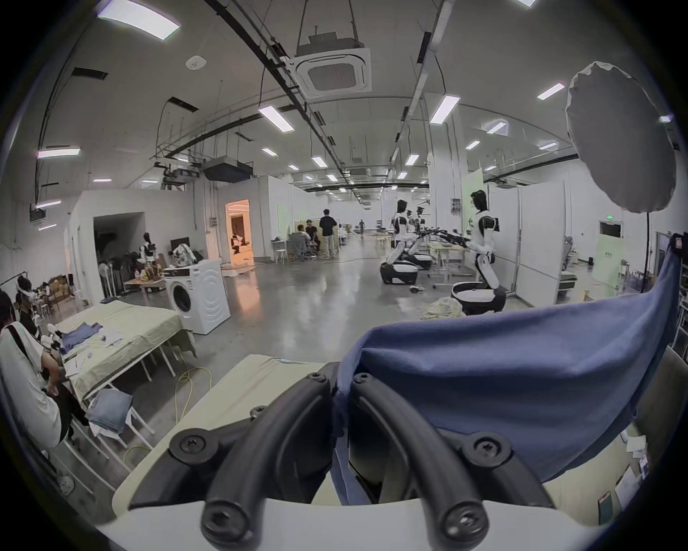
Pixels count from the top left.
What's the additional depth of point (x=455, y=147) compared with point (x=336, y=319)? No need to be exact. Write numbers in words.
two hundred eight centimetres
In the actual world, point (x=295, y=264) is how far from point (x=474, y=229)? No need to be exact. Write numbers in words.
five hundred twenty-nine centimetres
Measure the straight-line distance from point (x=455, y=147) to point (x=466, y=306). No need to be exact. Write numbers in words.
five hundred twenty-three centimetres
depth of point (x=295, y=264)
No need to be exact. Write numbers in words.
six hundred thirty-seven centimetres
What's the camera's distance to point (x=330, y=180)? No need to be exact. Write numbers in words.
seven hundred seventy-six centimetres
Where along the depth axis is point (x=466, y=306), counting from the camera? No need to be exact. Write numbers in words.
two hundred eighteen centimetres
